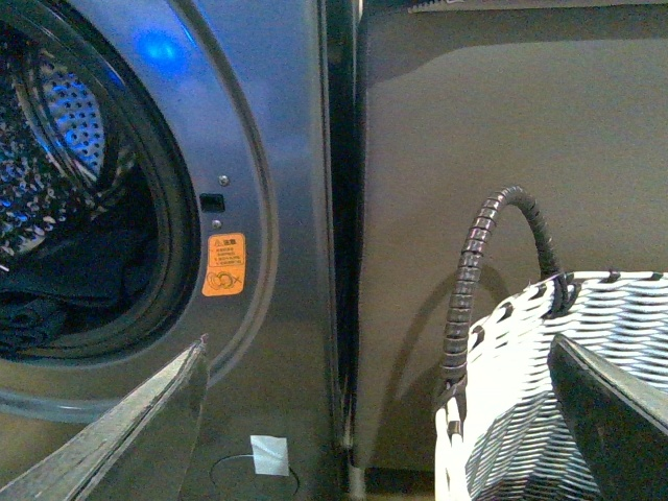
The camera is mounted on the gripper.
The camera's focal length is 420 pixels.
Give the along-axis distance from the fingertip plane to the yellow warning sticker at pixel (224, 264).
a. 8.6 inches
b. 5.7 inches
c. 19.9 inches
d. 13.1 inches
Answer: a
Give the along-axis distance from the fingertip plane to the woven white basket at pixel (501, 397).
a. 5.6 inches
b. 8.2 inches
Answer: a
The woven white basket at pixel (501, 397) — how much sideways and how much up or down to line up?
a. 4.6 inches to the right, 7.1 inches down
b. 4.6 inches to the left, 7.1 inches down
c. 4.6 inches to the right, 7.1 inches up
d. 4.6 inches to the left, 7.1 inches up
Answer: a
Give the horizontal offset in the image from the fingertips to the yellow warning sticker at pixel (224, 264).
a. 3.9 inches to the right
b. 3.9 inches to the left
Answer: b
